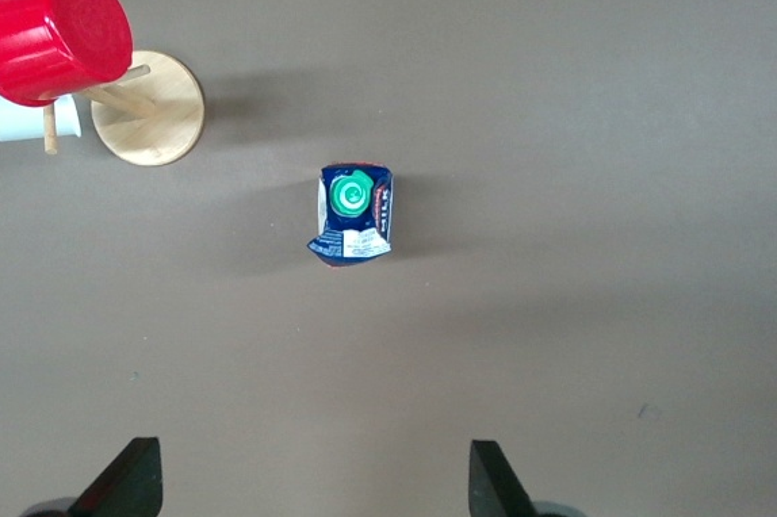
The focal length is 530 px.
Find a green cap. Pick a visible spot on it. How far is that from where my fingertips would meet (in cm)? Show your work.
Where the fingertips would meet: at (315, 472), depth ~ 16.4 cm
Green cap: at (351, 190), depth ~ 40.7 cm
Ahead = object depth - fingertip depth = 40.7 - 16.4 = 24.3 cm
Right of the fingertips ~ 1.3 cm
Down from the fingertips ~ -12.7 cm
Distance = sqrt(ahead**2 + right**2 + down**2) = sqrt(24.3**2 + 1.3**2 + (-12.7)**2) = 27.4 cm
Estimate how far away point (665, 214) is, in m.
0.60
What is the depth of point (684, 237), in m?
0.60
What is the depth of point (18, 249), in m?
0.61
